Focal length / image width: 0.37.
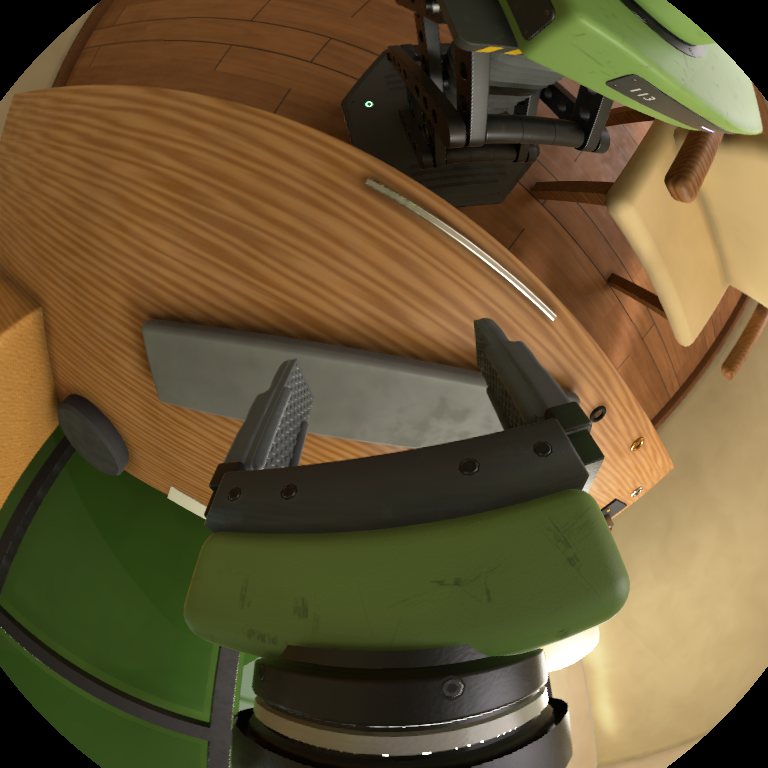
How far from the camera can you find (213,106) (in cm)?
16.6

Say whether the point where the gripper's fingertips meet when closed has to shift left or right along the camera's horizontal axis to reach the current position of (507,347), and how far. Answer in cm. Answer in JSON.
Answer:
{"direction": "right", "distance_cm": 4.8}

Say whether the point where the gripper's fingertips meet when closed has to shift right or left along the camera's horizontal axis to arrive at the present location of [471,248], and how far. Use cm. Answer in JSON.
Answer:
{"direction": "right", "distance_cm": 9.0}

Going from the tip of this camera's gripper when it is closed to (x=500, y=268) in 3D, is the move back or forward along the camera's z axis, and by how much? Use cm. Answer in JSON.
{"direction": "forward", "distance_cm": 13.0}

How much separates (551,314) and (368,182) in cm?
26.4

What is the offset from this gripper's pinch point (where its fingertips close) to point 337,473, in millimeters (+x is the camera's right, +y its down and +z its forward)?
(-14, 34, -86)

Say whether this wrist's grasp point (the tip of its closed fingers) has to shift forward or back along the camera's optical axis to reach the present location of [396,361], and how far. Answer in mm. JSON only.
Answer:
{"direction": "forward", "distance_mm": 184}

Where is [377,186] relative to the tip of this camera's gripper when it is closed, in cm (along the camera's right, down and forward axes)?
(-0.9, -18.1, 8.2)

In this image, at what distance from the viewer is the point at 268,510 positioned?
0.06 meters

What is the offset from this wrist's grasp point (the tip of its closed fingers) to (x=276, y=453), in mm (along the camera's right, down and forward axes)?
(-46, 41, -43)

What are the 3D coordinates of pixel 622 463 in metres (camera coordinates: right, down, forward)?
(0.603, 0.201, 0.531)

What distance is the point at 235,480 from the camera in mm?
71

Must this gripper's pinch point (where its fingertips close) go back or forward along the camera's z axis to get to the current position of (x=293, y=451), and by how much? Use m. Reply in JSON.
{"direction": "back", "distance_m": 0.029}

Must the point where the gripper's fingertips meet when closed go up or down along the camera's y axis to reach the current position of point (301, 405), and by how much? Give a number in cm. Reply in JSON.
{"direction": "down", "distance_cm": 2.4}

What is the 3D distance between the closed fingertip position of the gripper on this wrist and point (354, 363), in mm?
180

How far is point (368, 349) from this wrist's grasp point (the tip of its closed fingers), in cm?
20.0

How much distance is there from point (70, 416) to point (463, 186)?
1.12 m

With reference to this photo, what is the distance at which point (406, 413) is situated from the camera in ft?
1.22

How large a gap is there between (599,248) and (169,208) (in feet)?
4.61

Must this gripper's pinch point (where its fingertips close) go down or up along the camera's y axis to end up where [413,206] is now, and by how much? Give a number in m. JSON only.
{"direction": "up", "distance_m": 0.164}
